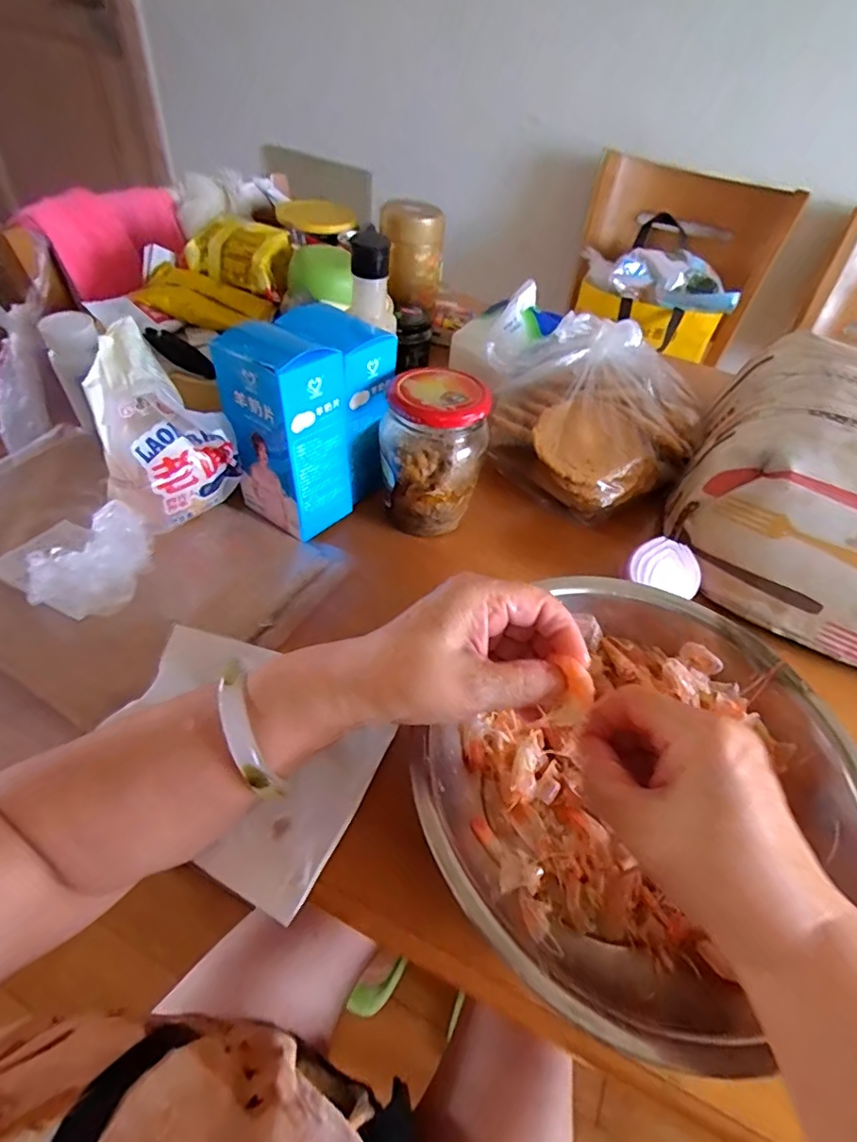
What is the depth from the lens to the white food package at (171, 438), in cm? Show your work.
Opposite edges: (99, 336), (238, 484)
Real span across the line of sight ≈ 15.7 cm
Span in pixels = √((238 − 99)² + (484 − 336)²) = 203 px
Focal length ≈ 540 px
Distance = focal length × real span ÷ span in pixels = 540 × 15.7 ÷ 203 = 41.8 cm
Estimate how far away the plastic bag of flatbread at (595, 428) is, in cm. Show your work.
Opposite edges: (529, 348), (653, 491)
Real span across the line of sight ≈ 19.5 cm
Span in pixels = √((653 − 529)² + (491 − 348)²) = 189 px
Distance = focal length × real span ÷ span in pixels = 540 × 19.5 ÷ 189 = 55.7 cm
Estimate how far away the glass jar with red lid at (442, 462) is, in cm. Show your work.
Opposite edges: (440, 367), (422, 537)
Real span across the line of sight ≈ 14.8 cm
Span in pixels = √((440 − 422)² + (537 − 367)²) = 171 px
Distance = focal length × real span ÷ span in pixels = 540 × 14.8 ÷ 171 = 46.7 cm
